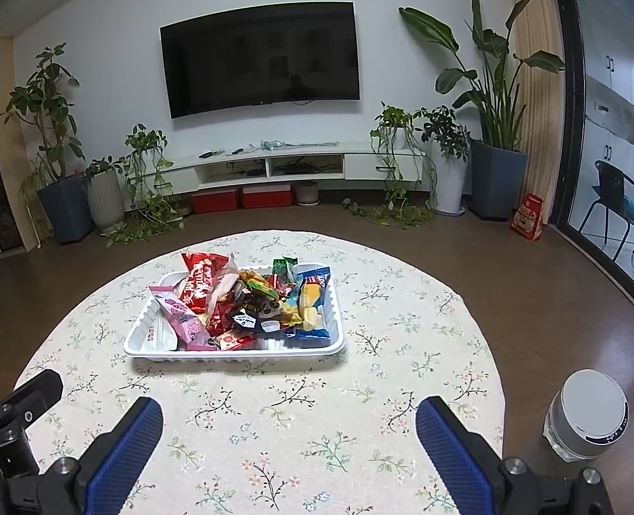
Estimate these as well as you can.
depth at the round worktop at (266, 467) = 23cm
